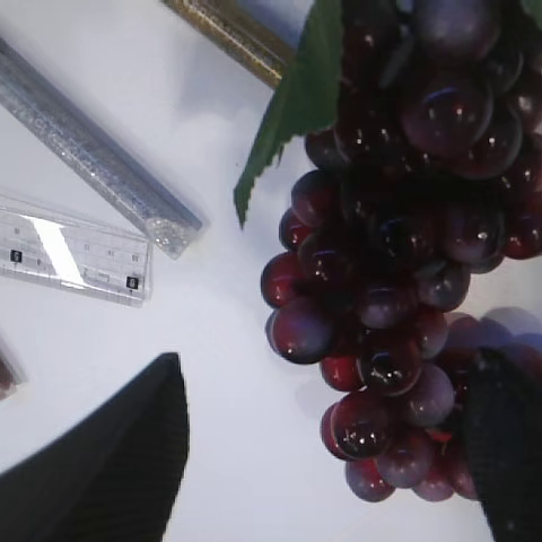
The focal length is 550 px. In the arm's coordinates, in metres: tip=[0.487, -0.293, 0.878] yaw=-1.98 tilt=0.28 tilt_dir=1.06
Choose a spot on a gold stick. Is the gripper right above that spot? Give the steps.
Gold stick: at (224, 22)
Going straight down, the gripper lands at: (353, 297)
Error right in the image ≈ -0.051 m
Error up in the image ≈ 0.068 m
Image right, in the arm's axes = (cos(yaw), sin(yaw)) = (cos(-1.98), sin(-1.98)) = (-0.398, -0.917)
Image up, in the arm's axes = (-sin(yaw), cos(yaw)) = (0.917, -0.398)
Move = error right × image right + error up × image up = -0.051 × (-0.398, -0.917) + 0.068 × (0.917, -0.398) = (0.083, 0.020) m
New position = tip + move = (0.487, -0.293) + (0.083, 0.020) = (0.570, -0.273) m
Distance to move = √(0.083² + 0.020²) = 0.085 m
Lined up (within 0.02 m)? 0.085 ≥ 0.02, so no
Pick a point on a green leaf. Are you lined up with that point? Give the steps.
Green leaf: at (304, 102)
Going straight down, the gripper lands at: (353, 297)
Error right in the image ≈ -0.008 m
Error up in the image ≈ 0.054 m
Image right, in the arm's axes = (cos(yaw), sin(yaw)) = (cos(-1.98), sin(-1.98)) = (-0.398, -0.917)
Image up, in the arm's axes = (-sin(yaw), cos(yaw)) = (0.917, -0.398)
Move = error right × image right + error up × image up = -0.008 × (-0.398, -0.917) + 0.054 × (0.917, -0.398) = (0.053, -0.014) m
New position = tip + move = (0.487, -0.293) + (0.053, -0.014) = (0.540, -0.307) m
Distance to move = √(0.053² + (-0.014)²) = 0.055 m
Lined up (within 0.02 m)? 0.055 ≥ 0.02, so no
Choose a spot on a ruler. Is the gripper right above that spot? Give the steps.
Ruler: at (15, 237)
Going straight down, the gripper lands at: (353, 297)
Error right in the image ≈ -0.151 m
Error up in the image ≈ -0.015 m (measured parallel to the ground, though from here the point appears above the landing spot)
Image right, in the arm's axes = (cos(yaw), sin(yaw)) = (cos(-1.98), sin(-1.98)) = (-0.398, -0.917)
Image up, in the arm's axes = (-sin(yaw), cos(yaw)) = (0.917, -0.398)
Move = error right × image right + error up × image up = -0.151 × (-0.398, -0.917) + (-0.015) × (0.917, -0.398) = (0.046, 0.144) m
New position = tip + move = (0.487, -0.293) + (0.046, 0.144) = (0.533, -0.149) m
Distance to move = √(0.046² + 0.144²) = 0.151 m
Lined up (within 0.02 m)? 0.151 ≥ 0.02, so no
